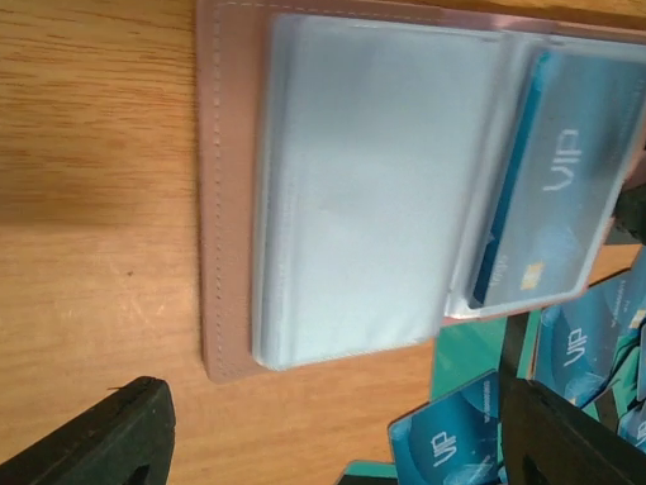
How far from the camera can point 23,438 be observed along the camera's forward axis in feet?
0.435

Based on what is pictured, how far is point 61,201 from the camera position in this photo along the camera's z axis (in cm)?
11.0

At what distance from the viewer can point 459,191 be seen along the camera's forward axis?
0.469 ft

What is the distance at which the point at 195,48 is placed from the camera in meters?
0.107

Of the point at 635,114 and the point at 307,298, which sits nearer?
the point at 307,298

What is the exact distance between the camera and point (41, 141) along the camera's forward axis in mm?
103

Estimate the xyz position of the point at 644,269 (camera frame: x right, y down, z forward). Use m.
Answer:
(0.149, 0.012, 0.225)

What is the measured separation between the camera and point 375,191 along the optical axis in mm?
132

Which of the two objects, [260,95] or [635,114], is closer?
[260,95]

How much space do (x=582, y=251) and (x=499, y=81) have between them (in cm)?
8.4

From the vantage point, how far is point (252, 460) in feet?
0.570

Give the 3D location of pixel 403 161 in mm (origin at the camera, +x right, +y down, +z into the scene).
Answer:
(21, -22, 131)

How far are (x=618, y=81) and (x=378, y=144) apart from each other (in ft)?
0.286

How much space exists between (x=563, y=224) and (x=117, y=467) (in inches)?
6.17

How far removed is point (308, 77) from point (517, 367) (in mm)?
166

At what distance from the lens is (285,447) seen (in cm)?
17.8

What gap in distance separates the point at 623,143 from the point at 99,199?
16.4 cm

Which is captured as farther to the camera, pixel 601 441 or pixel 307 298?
pixel 307 298

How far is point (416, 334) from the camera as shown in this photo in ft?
0.533

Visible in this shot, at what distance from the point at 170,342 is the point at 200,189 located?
4.5 centimetres

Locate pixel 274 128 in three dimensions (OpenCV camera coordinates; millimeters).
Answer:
(-12, -27, 119)

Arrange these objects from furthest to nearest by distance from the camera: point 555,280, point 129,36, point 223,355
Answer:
1. point 555,280
2. point 223,355
3. point 129,36

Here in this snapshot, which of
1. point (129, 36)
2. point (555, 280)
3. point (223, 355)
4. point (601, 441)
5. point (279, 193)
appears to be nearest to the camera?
point (601, 441)
